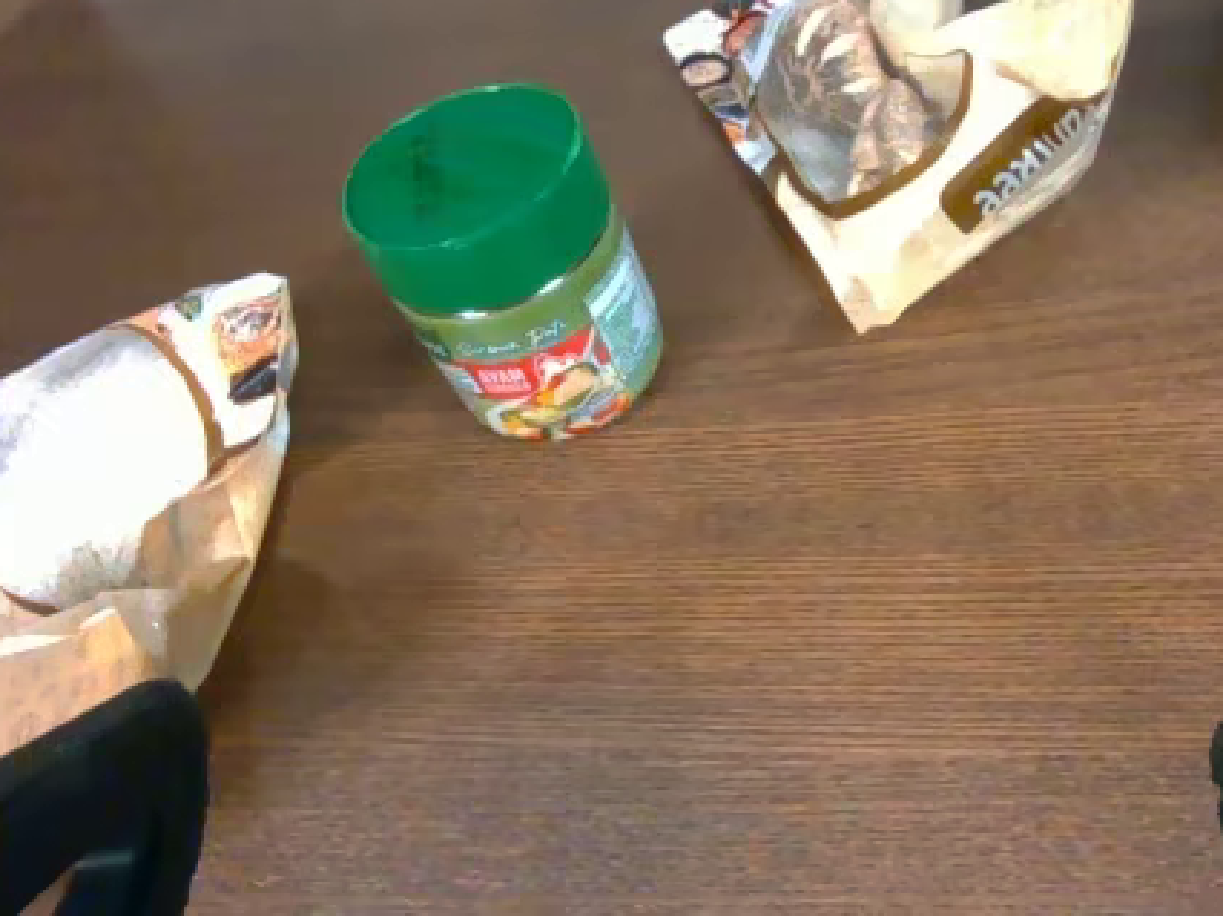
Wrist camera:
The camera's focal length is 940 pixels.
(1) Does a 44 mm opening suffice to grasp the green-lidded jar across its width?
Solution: no
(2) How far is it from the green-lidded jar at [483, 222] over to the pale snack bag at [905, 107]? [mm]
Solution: 146
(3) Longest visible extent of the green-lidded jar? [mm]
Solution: 101
